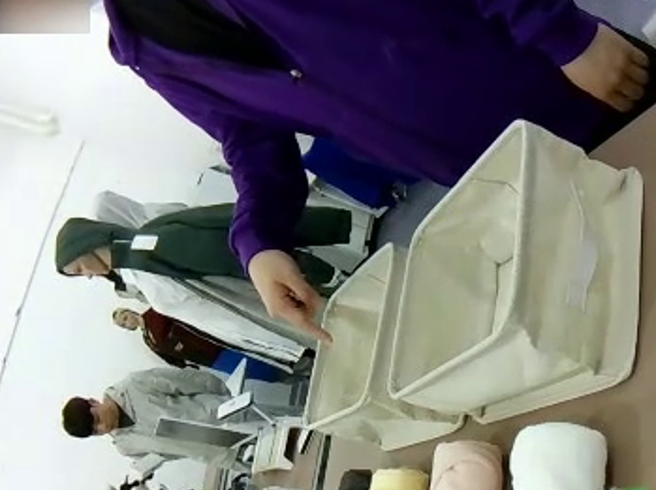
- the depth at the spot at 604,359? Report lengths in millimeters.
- 539 mm
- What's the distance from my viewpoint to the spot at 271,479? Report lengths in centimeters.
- 237.2 cm
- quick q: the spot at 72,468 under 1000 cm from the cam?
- Yep
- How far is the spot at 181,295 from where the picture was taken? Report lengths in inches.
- 89.4 in
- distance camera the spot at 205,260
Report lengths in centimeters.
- 215.8 cm
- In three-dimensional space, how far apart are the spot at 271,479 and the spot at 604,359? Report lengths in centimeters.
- 203.2 cm
